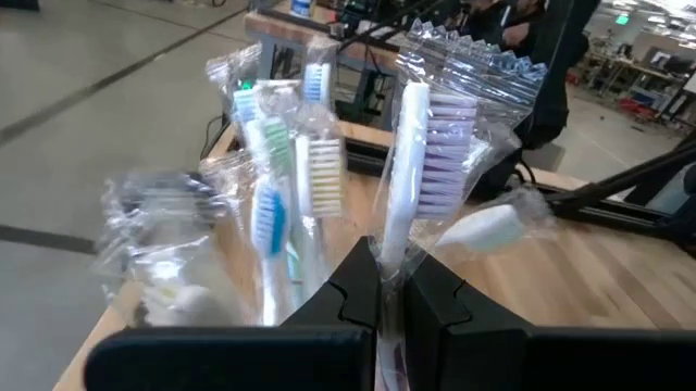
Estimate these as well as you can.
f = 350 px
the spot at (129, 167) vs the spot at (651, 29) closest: the spot at (129, 167)
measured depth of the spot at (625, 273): 48 cm
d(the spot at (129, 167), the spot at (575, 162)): 379 cm
